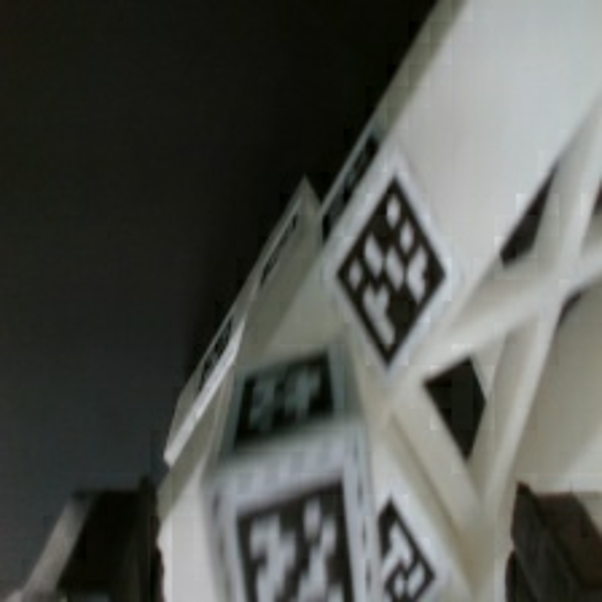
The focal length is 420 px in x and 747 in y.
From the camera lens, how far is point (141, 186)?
205 mm

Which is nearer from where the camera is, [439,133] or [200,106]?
[439,133]

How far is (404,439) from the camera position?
127 mm

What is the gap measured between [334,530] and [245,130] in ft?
0.461

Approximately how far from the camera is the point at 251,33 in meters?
0.191

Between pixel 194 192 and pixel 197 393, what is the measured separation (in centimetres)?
5.4

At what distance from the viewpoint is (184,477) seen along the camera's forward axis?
0.126 m

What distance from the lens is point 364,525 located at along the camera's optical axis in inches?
3.18

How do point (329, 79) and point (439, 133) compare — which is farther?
point (329, 79)

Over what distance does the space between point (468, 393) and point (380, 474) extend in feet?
0.384

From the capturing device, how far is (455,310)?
113 mm

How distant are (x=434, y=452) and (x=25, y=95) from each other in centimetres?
19.9

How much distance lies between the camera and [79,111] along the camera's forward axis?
0.198 m

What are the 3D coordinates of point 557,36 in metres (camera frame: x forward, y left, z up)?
(0.101, -0.060, 0.035)

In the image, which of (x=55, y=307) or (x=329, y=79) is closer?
(x=329, y=79)

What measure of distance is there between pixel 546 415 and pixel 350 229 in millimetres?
73

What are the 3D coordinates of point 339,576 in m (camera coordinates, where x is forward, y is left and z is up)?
(0.082, -0.007, -0.031)

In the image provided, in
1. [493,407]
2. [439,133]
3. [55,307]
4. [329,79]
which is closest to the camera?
[439,133]

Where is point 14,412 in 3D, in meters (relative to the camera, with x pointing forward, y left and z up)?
(0.227, 0.155, -0.035)

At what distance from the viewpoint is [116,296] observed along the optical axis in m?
0.215

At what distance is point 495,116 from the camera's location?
4.13 inches

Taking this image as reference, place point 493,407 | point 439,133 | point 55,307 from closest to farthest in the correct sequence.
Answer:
point 439,133, point 493,407, point 55,307

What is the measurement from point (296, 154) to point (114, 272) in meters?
0.097
